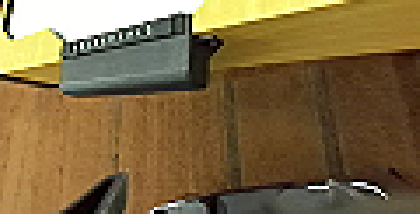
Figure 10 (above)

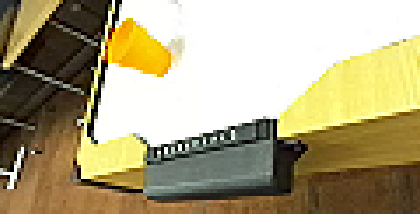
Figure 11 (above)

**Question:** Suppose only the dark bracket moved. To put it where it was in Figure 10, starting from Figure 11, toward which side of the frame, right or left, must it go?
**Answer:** left

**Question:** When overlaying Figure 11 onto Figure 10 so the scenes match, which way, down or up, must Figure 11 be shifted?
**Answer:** up

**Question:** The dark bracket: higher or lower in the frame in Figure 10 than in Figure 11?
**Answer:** higher

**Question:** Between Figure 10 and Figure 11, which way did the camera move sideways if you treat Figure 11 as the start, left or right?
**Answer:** right

